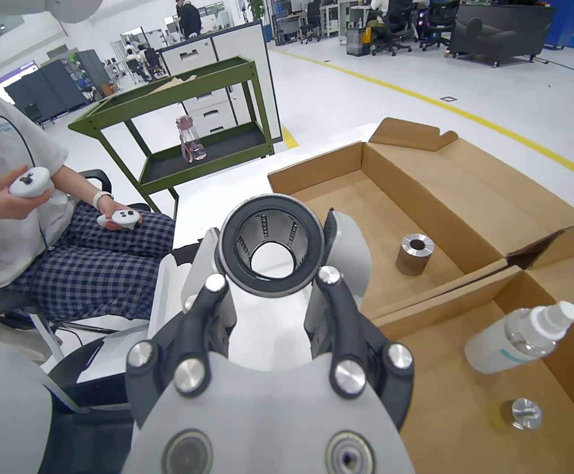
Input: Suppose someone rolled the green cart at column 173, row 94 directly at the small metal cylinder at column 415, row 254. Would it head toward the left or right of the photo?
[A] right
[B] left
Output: A
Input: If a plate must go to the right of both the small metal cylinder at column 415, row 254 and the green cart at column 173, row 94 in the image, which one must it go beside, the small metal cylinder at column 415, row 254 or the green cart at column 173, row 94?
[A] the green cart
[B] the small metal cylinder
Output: B
